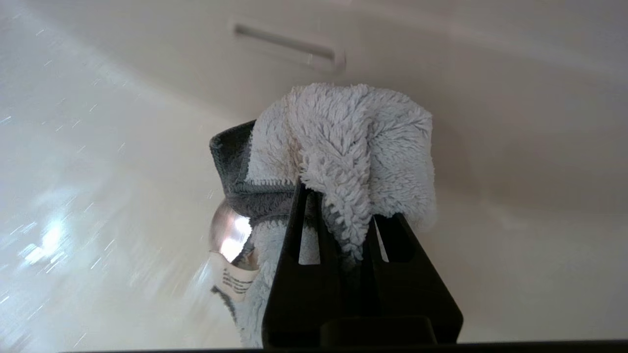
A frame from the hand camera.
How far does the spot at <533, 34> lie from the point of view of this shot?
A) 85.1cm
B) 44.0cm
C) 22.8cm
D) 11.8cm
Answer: D
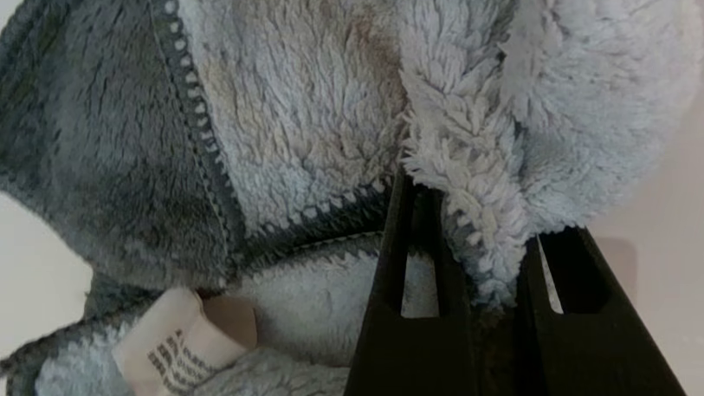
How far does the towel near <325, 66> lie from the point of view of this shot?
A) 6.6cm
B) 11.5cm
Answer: B
